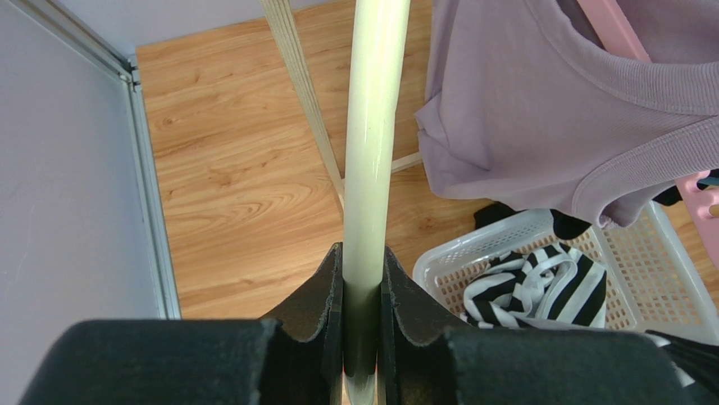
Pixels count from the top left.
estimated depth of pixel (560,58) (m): 0.253
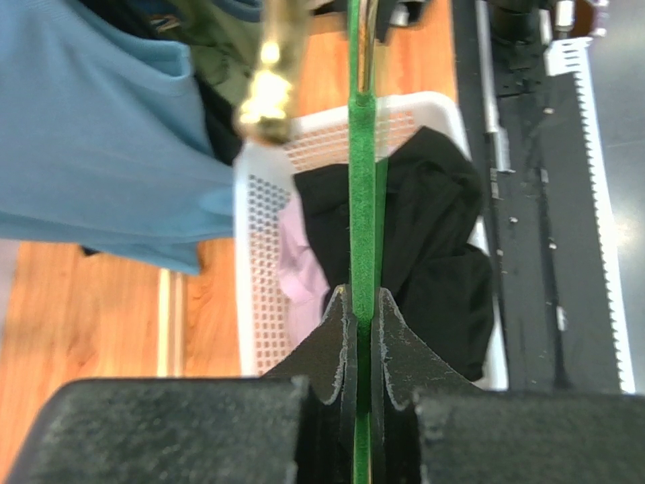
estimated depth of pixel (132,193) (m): 0.490
